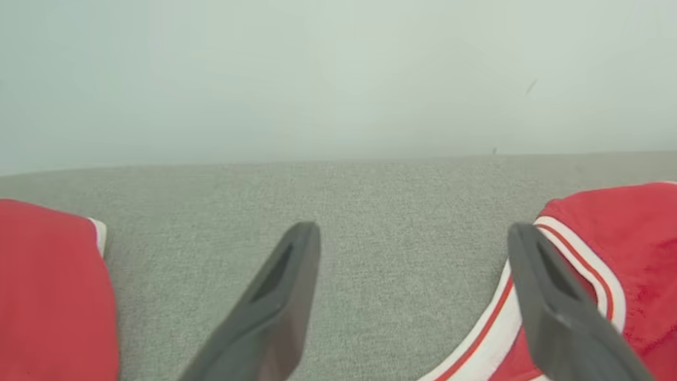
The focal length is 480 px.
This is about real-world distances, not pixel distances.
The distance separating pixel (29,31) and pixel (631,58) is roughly 65.1 cm.
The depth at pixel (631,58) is 54.0 cm.
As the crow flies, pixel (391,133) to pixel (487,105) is 12.3 cm.
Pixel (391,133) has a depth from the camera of 57.1 cm.
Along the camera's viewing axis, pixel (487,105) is 56.1 cm out.
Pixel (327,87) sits 53.2 cm from the camera.
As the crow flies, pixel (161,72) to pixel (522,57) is 39.5 cm.
